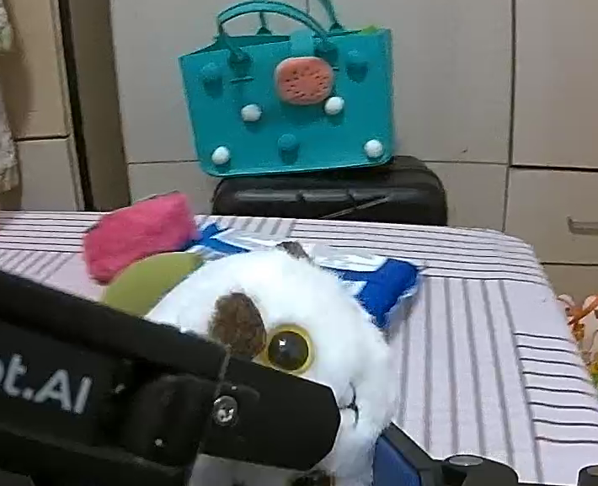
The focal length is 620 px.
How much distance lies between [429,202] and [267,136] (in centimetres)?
25.6

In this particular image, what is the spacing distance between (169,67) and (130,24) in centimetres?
10.6

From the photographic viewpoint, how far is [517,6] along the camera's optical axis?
976 millimetres

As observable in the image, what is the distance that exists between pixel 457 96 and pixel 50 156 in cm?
84.4

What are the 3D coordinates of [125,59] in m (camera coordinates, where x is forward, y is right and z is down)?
(1.067, -0.305, -0.334)

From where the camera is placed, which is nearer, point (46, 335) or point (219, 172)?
point (46, 335)

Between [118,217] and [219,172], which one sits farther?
[219,172]

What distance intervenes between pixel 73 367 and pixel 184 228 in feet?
0.897

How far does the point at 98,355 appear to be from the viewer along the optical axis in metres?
0.063

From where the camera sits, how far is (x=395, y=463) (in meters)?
0.118

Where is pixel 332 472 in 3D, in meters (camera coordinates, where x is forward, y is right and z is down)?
(0.127, 0.008, 0.048)

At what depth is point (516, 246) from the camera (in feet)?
1.259

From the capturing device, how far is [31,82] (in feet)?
4.005

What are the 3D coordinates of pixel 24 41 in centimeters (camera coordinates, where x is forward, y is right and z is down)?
(118.5, -56.3, -43.3)

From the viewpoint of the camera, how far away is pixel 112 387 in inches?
2.55

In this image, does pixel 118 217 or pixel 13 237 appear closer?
pixel 118 217

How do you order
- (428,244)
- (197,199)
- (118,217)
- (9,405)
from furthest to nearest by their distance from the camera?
(197,199) > (428,244) > (118,217) > (9,405)

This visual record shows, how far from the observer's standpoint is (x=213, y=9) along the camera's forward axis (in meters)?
1.028

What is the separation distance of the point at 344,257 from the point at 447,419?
122 mm

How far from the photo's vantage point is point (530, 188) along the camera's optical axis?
1096 mm

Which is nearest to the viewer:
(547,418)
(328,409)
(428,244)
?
(328,409)

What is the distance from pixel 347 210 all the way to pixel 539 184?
42.1 cm

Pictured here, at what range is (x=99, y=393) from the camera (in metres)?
0.063
